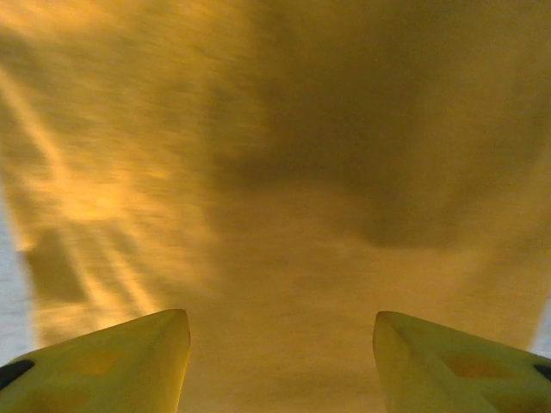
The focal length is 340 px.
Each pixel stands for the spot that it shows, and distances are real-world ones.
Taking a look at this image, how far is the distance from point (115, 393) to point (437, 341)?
0.208 feet

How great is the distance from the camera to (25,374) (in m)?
0.06

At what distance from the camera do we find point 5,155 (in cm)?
13.2

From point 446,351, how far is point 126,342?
68 mm

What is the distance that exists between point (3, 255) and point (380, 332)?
198 mm

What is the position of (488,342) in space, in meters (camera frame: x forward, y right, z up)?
(0.070, 0.045, -0.029)

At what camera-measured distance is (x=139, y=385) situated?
6.4cm

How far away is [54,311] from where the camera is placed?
0.16 metres

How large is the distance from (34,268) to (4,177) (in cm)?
4.3

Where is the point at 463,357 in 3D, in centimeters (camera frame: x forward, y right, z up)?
(6.9, 3.9, -3.1)

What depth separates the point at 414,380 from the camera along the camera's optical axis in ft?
0.22

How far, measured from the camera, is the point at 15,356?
201mm

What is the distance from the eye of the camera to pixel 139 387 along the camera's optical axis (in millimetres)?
64

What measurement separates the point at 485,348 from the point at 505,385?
12mm

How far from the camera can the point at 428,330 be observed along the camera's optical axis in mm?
76

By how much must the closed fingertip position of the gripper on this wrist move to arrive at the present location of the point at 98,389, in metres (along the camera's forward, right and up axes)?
(-0.037, -0.031, 0.003)

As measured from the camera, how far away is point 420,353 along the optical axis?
66 millimetres

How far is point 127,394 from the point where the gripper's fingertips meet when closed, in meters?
0.04

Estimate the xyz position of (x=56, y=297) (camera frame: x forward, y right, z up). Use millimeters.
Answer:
(155, -102, -43)

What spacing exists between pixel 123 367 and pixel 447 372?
0.06m
